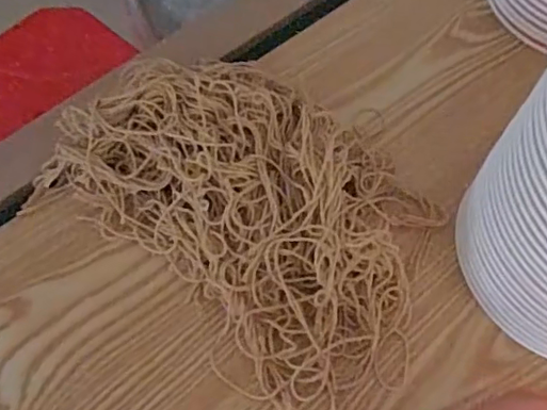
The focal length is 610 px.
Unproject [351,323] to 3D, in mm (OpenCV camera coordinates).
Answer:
(50, 76, 402)

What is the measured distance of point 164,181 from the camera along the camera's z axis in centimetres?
41.9

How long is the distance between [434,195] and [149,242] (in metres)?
0.206

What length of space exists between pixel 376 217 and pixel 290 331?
102 mm

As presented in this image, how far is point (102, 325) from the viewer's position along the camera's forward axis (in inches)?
16.02

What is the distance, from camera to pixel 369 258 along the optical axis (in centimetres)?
39.5

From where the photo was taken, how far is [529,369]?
401 millimetres

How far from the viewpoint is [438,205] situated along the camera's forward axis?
44.5 cm

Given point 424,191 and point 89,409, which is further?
point 424,191

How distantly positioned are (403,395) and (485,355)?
6.2 cm

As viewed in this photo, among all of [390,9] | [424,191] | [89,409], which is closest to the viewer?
[89,409]

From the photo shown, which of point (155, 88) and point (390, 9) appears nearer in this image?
point (155, 88)

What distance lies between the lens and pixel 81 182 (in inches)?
16.81

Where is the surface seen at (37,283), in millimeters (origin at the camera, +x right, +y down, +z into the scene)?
(-160, 53, 421)

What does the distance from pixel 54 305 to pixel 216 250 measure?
0.115 m

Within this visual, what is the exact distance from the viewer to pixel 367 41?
19.97 inches

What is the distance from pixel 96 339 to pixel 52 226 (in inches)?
3.46

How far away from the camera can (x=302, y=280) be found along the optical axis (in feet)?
1.327

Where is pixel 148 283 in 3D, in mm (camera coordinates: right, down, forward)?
(-84, 53, 418)

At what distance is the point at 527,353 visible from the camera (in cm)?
40.2

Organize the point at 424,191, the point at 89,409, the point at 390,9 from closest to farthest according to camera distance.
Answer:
the point at 89,409 < the point at 424,191 < the point at 390,9

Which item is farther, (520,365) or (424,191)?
(424,191)

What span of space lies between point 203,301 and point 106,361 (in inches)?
2.80
